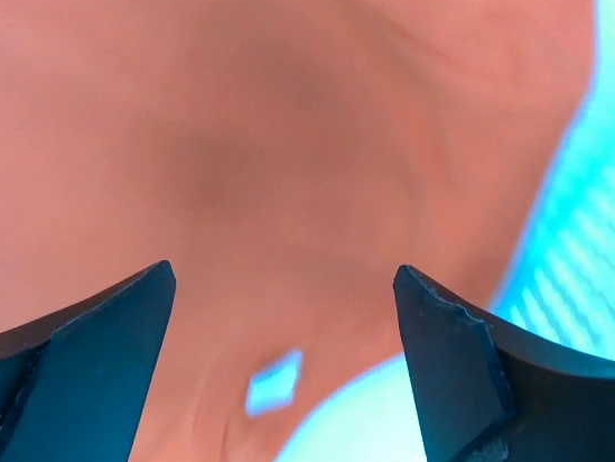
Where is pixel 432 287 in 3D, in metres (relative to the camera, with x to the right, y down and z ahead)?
(0.034, 0.016, 0.121)

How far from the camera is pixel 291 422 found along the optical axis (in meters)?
0.27

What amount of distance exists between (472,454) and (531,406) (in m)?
0.03

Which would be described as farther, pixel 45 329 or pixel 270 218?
pixel 270 218

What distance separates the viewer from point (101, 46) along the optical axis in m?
0.19

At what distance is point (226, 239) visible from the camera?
0.22m

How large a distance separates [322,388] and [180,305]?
0.316 feet

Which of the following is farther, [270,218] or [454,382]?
[270,218]

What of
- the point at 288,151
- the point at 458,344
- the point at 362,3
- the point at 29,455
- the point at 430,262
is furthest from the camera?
the point at 430,262

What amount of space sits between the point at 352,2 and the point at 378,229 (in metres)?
0.11

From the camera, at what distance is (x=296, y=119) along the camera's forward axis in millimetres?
204

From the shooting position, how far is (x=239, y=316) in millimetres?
240

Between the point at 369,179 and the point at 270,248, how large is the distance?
61 mm

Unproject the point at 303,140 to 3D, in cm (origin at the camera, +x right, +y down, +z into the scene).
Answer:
(-0.2, -4.3, 20.7)

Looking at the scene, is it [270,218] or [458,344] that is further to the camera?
[270,218]

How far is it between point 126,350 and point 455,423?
0.260 ft

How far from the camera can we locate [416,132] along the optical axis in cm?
20.8

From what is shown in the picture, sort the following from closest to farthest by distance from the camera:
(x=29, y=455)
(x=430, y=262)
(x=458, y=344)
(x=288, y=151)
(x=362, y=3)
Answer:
1. (x=29, y=455)
2. (x=458, y=344)
3. (x=362, y=3)
4. (x=288, y=151)
5. (x=430, y=262)

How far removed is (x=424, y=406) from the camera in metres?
0.12

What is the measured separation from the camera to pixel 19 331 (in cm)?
8.6

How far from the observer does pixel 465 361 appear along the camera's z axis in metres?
0.09

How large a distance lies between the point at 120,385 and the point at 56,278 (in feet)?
0.49

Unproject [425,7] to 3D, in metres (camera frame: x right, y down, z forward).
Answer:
(0.050, -0.096, 0.185)
